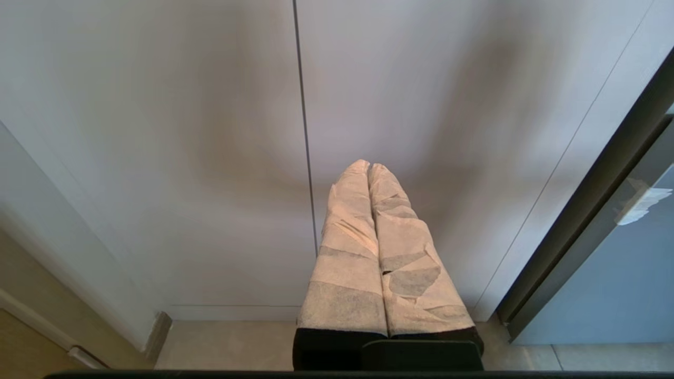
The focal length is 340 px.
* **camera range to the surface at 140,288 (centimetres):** 82.6
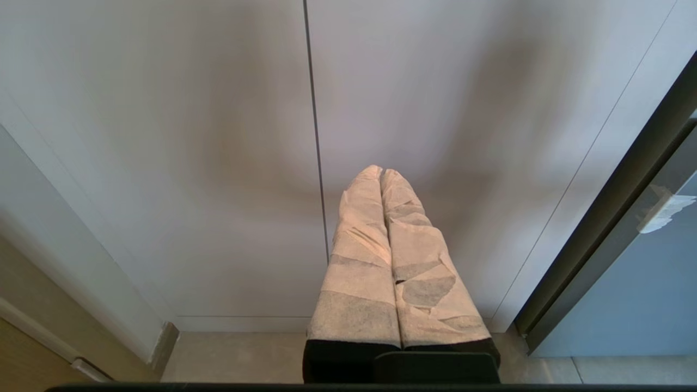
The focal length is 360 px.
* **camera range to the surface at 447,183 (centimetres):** 62.5
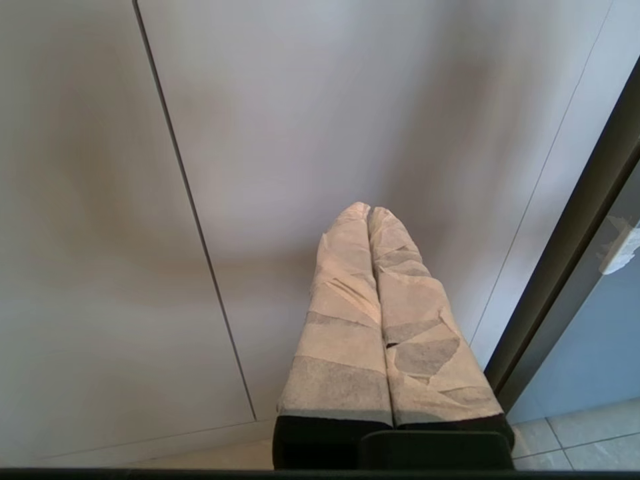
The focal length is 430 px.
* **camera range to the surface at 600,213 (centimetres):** 61.7
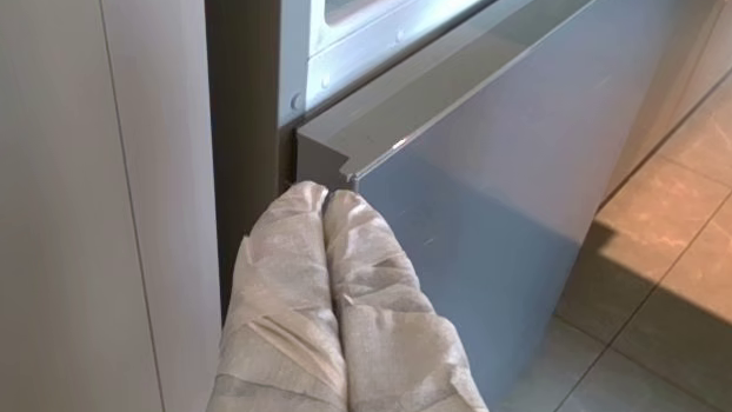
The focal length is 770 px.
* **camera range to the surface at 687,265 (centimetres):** 155.1
